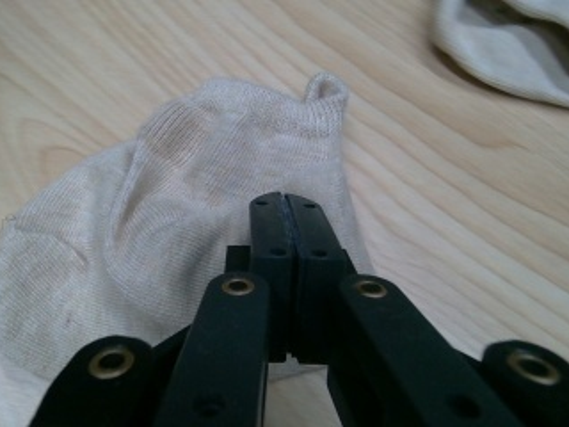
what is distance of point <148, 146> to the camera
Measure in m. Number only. 0.101
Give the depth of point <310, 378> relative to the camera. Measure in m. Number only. 0.099
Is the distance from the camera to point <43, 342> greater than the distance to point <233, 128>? No.
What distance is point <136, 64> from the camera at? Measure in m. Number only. 0.141
